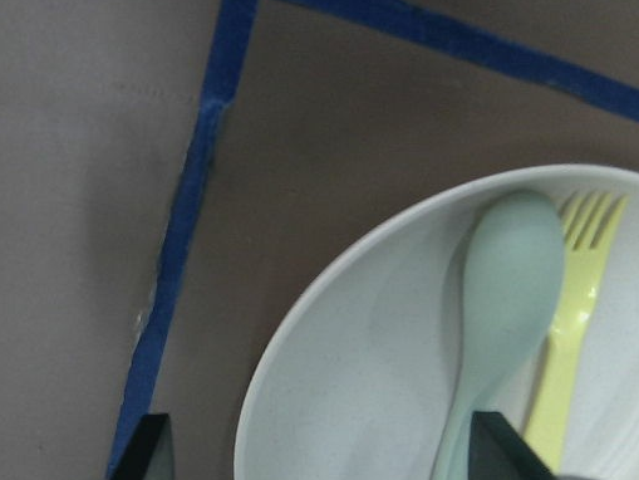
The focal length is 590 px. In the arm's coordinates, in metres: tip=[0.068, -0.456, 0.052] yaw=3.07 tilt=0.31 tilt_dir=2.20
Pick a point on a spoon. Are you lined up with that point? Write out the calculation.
Spoon: pixel (494, 319)
Going straight down, the gripper lands at: (289, 354)
Offset right in the picture ≈ 0.069 m
Offset up in the picture ≈ 0.009 m
Picture right, in the arm's axes = (cos(yaw), sin(yaw)) = (cos(3.07), sin(3.07)) = (-0.997, 0.072)
Picture up, in the arm's axes = (-sin(yaw), cos(yaw)) = (-0.072, -0.997)
Move = offset right × picture right + offset up × picture up = 0.069 × (-0.997, 0.072) + 0.009 × (-0.072, -0.997) = (-0.069, -0.004) m
Target = tip + move = (0.068, -0.456) + (-0.069, -0.004) = (-0.001, -0.460) m
Length of the move = √((-0.069)² + (-0.004)²) = 0.069 m
Lined up (within 0.02 m)? 0.069 ≥ 0.02, so no
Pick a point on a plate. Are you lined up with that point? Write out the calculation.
Plate: pixel (355, 409)
Going straight down, the gripper lands at: (289, 354)
Offset right in the picture ≈ 0.029 m
Offset up in the picture ≈ -0.037 m
Picture right, in the arm's axes = (cos(yaw), sin(yaw)) = (cos(3.07), sin(3.07)) = (-0.997, 0.072)
Picture up, in the arm's axes = (-sin(yaw), cos(yaw)) = (-0.072, -0.997)
Move = offset right × picture right + offset up × picture up = 0.029 × (-0.997, 0.072) + (-0.037) × (-0.072, -0.997) = (-0.026, 0.039) m
Target = tip + move = (0.068, -0.456) + (-0.026, 0.039) = (0.042, -0.417) m
Length of the move = √((-0.026)² + 0.039²) = 0.047 m
Lined up (within 0.02 m)? 0.047 ≥ 0.02, so no
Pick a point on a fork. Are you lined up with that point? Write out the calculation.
Fork: pixel (570, 332)
Going straight down, the gripper lands at: (289, 354)
Offset right in the picture ≈ 0.108 m
Offset up in the picture ≈ -0.006 m (as if seen from straight overhead; perspective puts the point's pixel above the landing spot)
Picture right, in the arm's axes = (cos(yaw), sin(yaw)) = (cos(3.07), sin(3.07)) = (-0.997, 0.072)
Picture up, in the arm's axes = (-sin(yaw), cos(yaw)) = (-0.072, -0.997)
Move = offset right × picture right + offset up × picture up = 0.108 × (-0.997, 0.072) + (-0.006) × (-0.072, -0.997) = (-0.107, 0.014) m
Target = tip + move = (0.068, -0.456) + (-0.107, 0.014) = (-0.039, -0.442) m
Length of the move = √((-0.107)² + 0.014²) = 0.108 m
Lined up (within 0.02 m)? 0.108 ≥ 0.02, so no
